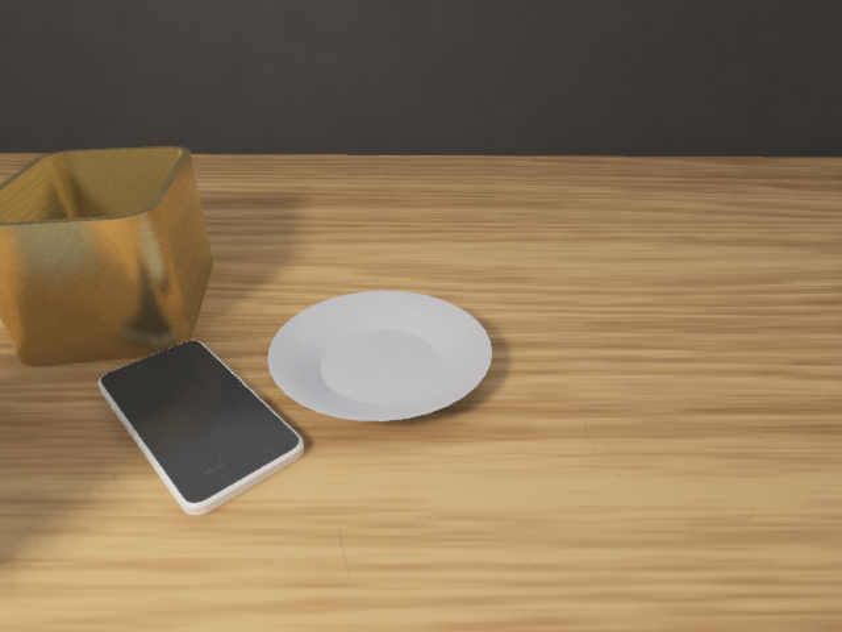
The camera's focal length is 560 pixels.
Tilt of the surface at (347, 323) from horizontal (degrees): 28
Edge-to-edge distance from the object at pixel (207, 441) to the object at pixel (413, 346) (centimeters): 1.4
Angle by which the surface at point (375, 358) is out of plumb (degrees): 90
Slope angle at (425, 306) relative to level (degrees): 26
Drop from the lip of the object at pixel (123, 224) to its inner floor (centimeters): 9.6
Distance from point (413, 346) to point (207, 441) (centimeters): 15.0
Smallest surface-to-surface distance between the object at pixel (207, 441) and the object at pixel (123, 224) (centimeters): 0.6
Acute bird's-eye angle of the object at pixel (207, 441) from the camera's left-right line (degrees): 47
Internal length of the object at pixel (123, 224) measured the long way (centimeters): 15.2
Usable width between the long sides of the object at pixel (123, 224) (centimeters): 10.5
